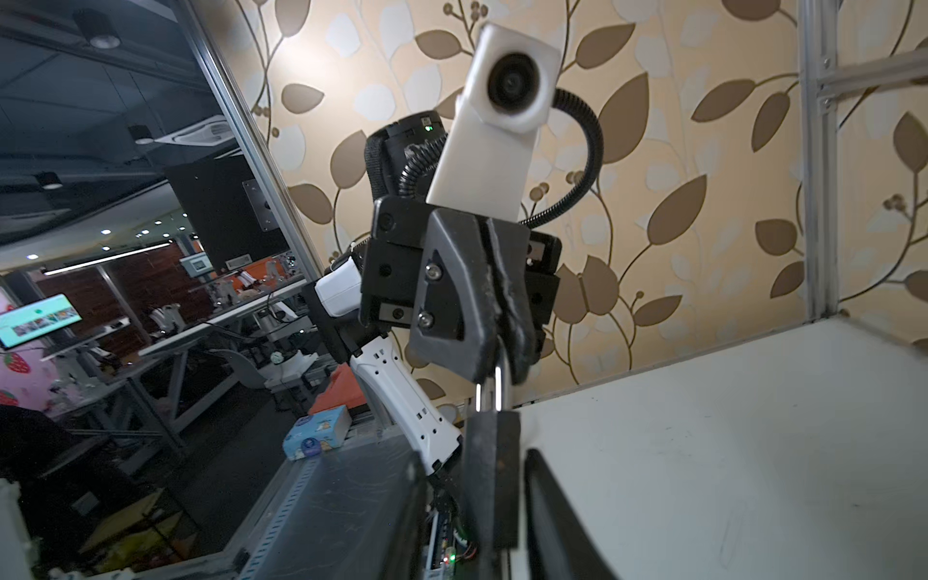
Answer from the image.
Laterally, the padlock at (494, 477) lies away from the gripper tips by 5 mm to the right.
